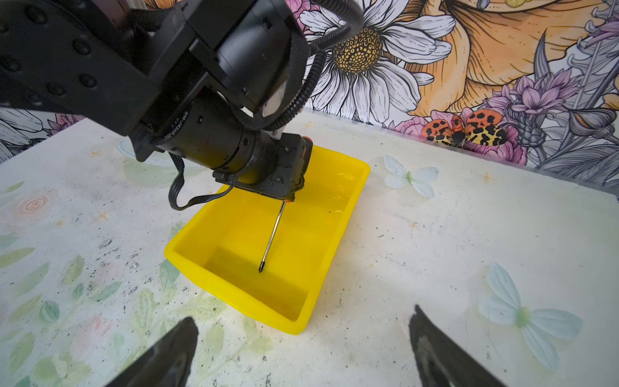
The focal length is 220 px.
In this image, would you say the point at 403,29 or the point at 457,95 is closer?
the point at 403,29

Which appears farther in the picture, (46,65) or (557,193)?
(557,193)

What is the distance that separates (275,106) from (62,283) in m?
0.387

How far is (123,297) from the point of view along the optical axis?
11.43 inches

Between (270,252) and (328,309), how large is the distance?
109mm

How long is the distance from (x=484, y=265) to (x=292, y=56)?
0.364m

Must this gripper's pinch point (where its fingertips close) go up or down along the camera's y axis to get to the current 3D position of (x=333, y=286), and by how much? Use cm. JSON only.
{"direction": "down", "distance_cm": 5.7}

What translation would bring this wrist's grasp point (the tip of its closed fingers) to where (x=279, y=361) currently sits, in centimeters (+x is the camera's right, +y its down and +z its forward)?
(-2.6, 11.9, 15.3)

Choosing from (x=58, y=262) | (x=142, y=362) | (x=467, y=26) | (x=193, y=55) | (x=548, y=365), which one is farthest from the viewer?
(x=467, y=26)

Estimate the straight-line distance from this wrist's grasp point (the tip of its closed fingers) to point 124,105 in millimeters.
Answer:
133

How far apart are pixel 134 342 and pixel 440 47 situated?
62.7cm

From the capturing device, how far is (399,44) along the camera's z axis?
0.410 m

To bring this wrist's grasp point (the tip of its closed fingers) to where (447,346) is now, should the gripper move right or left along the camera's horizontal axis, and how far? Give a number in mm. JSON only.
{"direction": "right", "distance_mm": 49}

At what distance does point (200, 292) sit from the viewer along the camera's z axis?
292mm

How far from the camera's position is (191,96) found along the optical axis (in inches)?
5.33

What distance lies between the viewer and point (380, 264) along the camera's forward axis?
313 millimetres

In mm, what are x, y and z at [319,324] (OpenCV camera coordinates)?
(19, 141, 269)

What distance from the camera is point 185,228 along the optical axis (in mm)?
273

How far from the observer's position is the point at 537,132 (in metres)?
0.408

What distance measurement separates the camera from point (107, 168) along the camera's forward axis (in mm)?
436

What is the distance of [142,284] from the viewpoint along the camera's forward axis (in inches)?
11.78

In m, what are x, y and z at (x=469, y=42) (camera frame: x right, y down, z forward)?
(0.282, -0.255, 0.366)

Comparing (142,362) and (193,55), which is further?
(193,55)

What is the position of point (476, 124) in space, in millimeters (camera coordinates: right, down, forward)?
(354, -151, 442)

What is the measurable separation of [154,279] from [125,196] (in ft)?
0.603

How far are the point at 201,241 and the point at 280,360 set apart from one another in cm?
17.4

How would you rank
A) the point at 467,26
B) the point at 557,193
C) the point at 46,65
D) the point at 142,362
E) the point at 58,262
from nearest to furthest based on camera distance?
1. the point at 142,362
2. the point at 46,65
3. the point at 58,262
4. the point at 467,26
5. the point at 557,193
